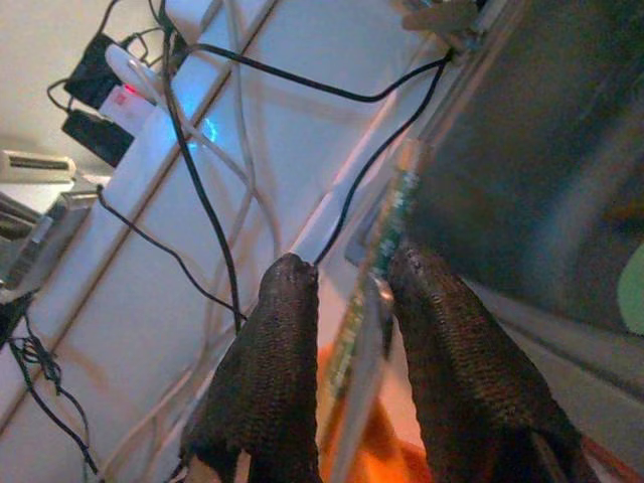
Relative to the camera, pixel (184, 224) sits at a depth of 44.4 cm.
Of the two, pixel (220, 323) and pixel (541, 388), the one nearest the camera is pixel (541, 388).
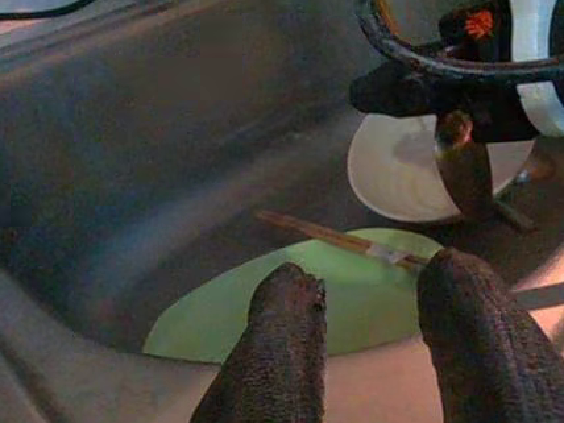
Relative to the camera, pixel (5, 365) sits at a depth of 14.7 cm.
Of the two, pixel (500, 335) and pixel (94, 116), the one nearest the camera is pixel (500, 335).
